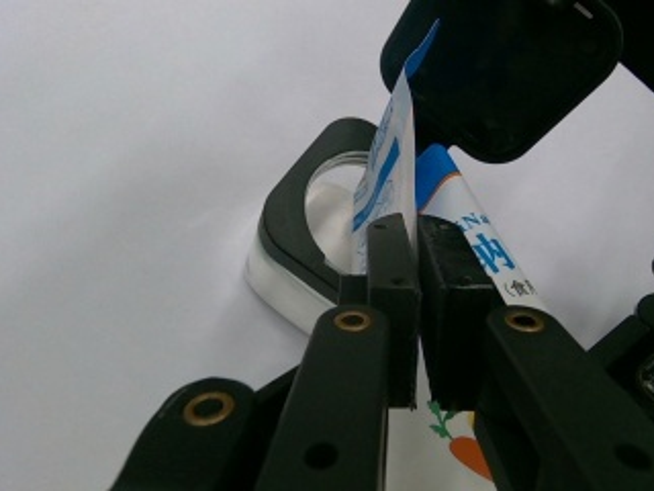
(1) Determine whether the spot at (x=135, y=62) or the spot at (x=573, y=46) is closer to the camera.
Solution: The spot at (x=573, y=46) sits closer.
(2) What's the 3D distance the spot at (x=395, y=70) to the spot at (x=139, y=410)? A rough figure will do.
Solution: The distance is about 185 mm.
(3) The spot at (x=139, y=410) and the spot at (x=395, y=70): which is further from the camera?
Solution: The more distant is the spot at (x=139, y=410).
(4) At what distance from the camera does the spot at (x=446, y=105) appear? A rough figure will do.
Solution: It's 181 mm away.
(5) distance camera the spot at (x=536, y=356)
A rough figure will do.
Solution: Looks like 62 mm.
